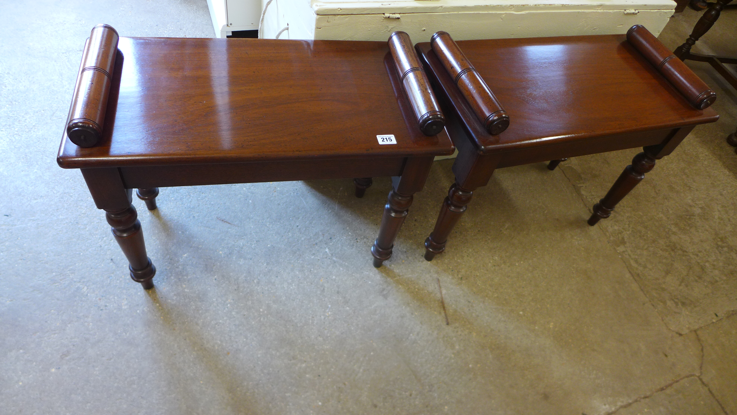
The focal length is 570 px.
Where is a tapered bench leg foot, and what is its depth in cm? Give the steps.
Pixel: (132, 244)
Edge pixels: (119, 210), (149, 289)
Apparent size = sqrt((149 - 119)^2 + (289 - 210)^2) = 85 px
Actual size ≈ 22.0 cm
Depth = focal length * actual size / apparent size = 570 * 22.0 / 85 = 147.5 cm
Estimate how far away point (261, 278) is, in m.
1.826
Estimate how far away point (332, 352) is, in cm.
169.1
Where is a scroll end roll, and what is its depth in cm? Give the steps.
Pixel: (93, 86)
Edge pixels: (79, 145), (106, 24)
Apparent size = sqrt((106 - 79)^2 + (145 - 24)^2) = 124 px
Actual size ≈ 27.2 cm
Depth = focal length * actual size / apparent size = 570 * 27.2 / 124 = 125.0 cm
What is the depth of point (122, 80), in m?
1.376
